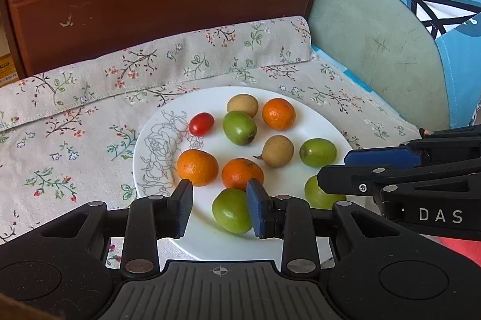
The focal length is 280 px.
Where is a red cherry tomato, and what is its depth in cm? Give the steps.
Location: (201, 123)
Opposite edges: (195, 135), (207, 113)
Span in the image = sqrt((207 - 195)^2 + (135 - 113)^2) = 25 px
Actual span ≈ 2.3 cm
Distance = focal length * actual span / span in the image = 280 * 2.3 / 25 = 25.8 cm
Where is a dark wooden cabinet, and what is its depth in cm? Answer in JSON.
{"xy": [161, 4], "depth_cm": 29.5}
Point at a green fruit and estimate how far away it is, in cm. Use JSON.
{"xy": [231, 211], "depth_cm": 17.5}
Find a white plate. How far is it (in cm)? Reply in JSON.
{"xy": [310, 118], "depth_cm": 28.3}
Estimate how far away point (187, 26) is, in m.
0.332
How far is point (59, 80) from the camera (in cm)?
25.1
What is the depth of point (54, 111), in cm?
25.1
